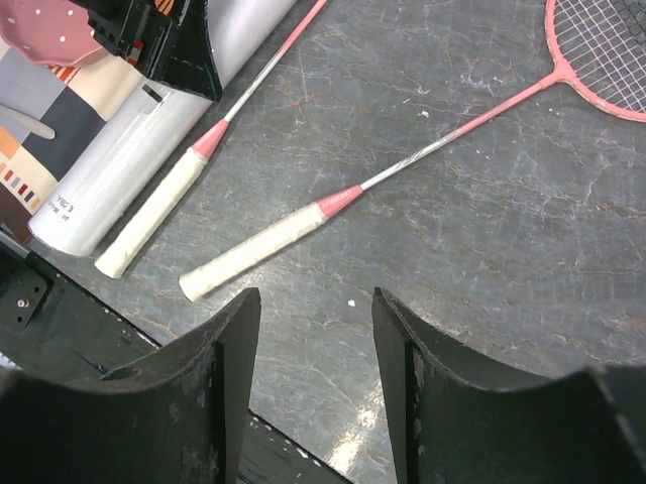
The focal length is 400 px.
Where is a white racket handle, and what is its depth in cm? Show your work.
Position in the image: (174, 187)
Edge pixels: (104, 274), (197, 153)
Size in the image = √((197 − 104)² + (274 − 153)²) = 153 px
Actual size ≈ 16.2 cm
Distance from the camera = focal length × actual size ÷ size in the image = 400 × 16.2 ÷ 153 = 42.4 cm
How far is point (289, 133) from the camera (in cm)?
41.7
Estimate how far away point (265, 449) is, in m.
0.40
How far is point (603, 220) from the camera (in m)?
0.36
